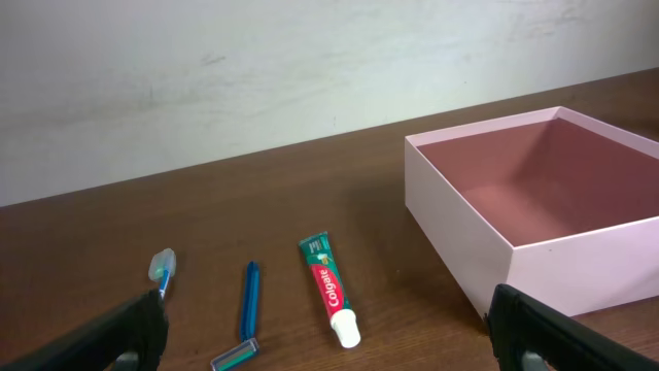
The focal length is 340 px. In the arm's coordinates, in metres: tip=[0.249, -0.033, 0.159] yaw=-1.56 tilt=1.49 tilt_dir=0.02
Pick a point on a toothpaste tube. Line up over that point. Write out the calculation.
Toothpaste tube: at (314, 246)
Spot straight below the gripper: below the picture
Error right in the picture ≈ -0.038 m
Error up in the picture ≈ 0.210 m
Picture right, in the arm's axes = (cos(yaw), sin(yaw)) = (cos(-1.56), sin(-1.56)) = (0.011, -1.000)
Picture up, in the arm's axes = (-sin(yaw), cos(yaw)) = (1.000, 0.011)
Move = error right * picture right + error up * picture up = -0.038 * (0.011, -1.000) + 0.210 * (1.000, 0.011) = (0.210, 0.040) m
New position = tip + move = (0.249, -0.033) + (0.210, 0.040) = (0.459, 0.007) m
Length of the move = sqrt(0.210^2 + 0.040^2) = 0.214 m
Lined up to begin with (within 0.02 m)? 0.214 >= 0.02, so no
